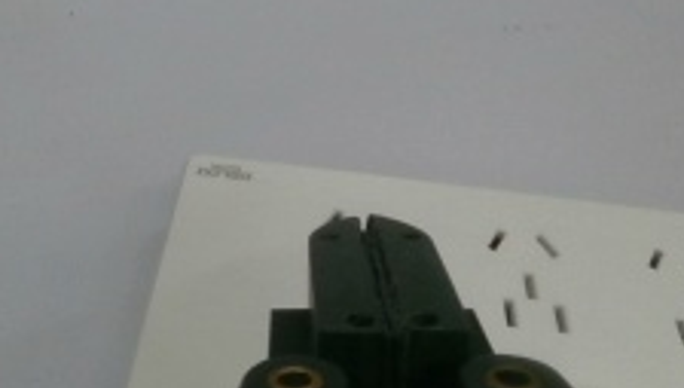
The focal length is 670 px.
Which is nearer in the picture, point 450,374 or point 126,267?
point 450,374

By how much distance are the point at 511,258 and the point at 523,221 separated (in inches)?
0.59

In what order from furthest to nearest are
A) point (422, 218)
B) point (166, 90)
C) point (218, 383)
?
1. point (166, 90)
2. point (422, 218)
3. point (218, 383)

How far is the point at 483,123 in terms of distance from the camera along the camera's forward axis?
0.829ft

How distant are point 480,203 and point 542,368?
0.115m

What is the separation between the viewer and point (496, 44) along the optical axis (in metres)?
0.292

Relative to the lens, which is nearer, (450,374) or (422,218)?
(450,374)

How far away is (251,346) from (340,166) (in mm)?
93

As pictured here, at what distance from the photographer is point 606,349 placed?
0.522 feet

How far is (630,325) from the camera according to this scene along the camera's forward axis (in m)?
0.166

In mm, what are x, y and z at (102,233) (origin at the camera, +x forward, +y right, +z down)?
(189, -70, 12)

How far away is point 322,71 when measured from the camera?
26.1 centimetres

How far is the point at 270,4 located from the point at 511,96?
0.356ft

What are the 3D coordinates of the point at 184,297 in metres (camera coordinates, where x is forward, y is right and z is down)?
(0.151, -0.037, 0.024)

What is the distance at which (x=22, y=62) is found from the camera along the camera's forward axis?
0.238 m

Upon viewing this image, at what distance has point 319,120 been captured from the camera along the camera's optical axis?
24.0 centimetres

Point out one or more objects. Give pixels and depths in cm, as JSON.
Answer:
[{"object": "white power strip", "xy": [548, 328], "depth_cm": 16.1}]

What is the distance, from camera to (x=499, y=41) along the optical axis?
11.58 inches
